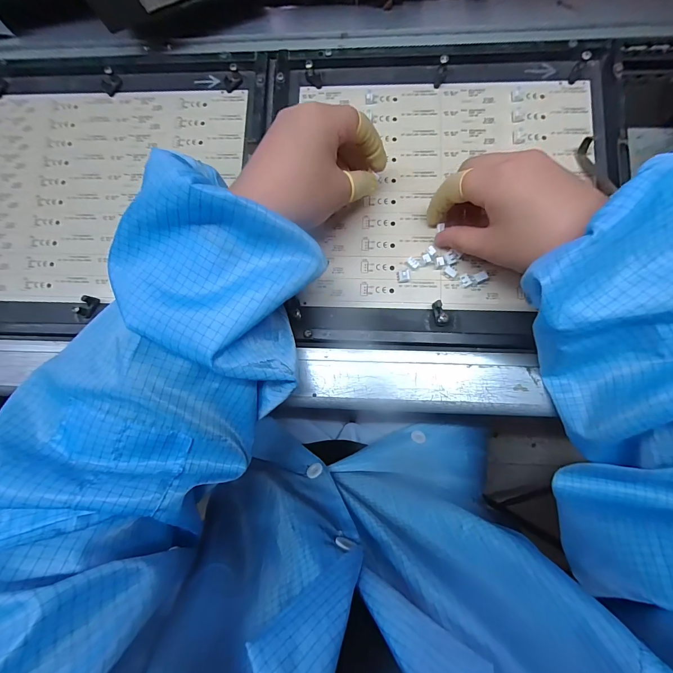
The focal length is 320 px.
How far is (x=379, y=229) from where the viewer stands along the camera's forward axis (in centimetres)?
28.1

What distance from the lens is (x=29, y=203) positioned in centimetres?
30.3

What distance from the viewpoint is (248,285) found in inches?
7.21

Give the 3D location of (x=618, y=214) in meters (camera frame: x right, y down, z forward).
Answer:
(0.136, -0.059, 0.155)

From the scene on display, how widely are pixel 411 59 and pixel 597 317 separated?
0.283 meters

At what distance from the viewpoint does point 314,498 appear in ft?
1.008

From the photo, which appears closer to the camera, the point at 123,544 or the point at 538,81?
the point at 123,544

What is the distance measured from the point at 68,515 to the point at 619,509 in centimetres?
37.3

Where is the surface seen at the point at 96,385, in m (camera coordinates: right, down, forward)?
(-0.146, 0.030, 0.195)

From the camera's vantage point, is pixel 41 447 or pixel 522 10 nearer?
pixel 41 447

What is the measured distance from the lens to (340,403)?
0.844ft

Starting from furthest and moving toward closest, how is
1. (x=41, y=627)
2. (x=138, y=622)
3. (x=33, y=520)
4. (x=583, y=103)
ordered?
(x=583, y=103) → (x=33, y=520) → (x=138, y=622) → (x=41, y=627)

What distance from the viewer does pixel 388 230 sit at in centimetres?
28.1

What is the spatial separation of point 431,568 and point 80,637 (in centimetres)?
21.0

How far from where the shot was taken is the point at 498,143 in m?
0.283

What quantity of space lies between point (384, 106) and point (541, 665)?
1.356 ft

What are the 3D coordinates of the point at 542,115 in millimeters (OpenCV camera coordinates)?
(182, -196, 283)

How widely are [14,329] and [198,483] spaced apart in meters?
0.245

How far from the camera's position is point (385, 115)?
292mm

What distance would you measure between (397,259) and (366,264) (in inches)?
1.08

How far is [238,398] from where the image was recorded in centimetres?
22.9

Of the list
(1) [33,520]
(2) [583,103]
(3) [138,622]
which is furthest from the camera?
(2) [583,103]

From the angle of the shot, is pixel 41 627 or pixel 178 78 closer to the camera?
pixel 41 627
